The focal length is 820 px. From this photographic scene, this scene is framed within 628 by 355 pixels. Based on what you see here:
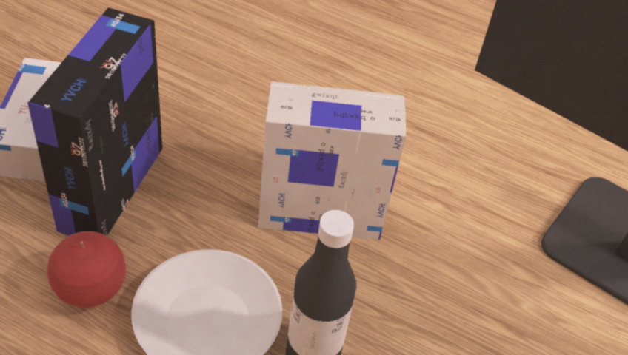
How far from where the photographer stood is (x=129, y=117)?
933 mm

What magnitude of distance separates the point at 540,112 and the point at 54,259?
716 mm

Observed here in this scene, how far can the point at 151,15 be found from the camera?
126.3 centimetres

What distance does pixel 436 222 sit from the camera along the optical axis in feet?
3.401

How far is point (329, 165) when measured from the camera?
0.914 meters

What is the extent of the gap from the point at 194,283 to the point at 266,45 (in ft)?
1.473

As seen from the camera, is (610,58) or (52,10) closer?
(610,58)

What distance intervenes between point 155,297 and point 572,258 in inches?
19.94

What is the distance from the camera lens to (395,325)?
93.0cm

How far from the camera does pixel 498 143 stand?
3.756ft

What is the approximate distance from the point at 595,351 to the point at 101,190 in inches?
23.19

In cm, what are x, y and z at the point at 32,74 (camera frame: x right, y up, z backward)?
(-36.7, 13.4, -106.2)

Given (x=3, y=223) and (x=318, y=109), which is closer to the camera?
(x=318, y=109)

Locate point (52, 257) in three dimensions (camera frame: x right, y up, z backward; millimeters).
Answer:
(-279, -85, -871)

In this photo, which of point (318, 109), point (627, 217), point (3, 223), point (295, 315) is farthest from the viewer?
point (627, 217)

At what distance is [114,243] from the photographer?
0.894m

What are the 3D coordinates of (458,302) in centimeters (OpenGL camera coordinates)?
(17.0, -14.7, -95.8)

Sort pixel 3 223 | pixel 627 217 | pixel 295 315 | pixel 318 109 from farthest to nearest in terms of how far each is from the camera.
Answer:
pixel 627 217 → pixel 3 223 → pixel 318 109 → pixel 295 315

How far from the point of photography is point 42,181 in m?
1.022

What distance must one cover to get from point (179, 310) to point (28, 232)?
213 millimetres

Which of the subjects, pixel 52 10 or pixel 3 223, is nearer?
pixel 3 223

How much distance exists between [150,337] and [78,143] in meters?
0.219

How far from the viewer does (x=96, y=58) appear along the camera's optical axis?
86.9 centimetres
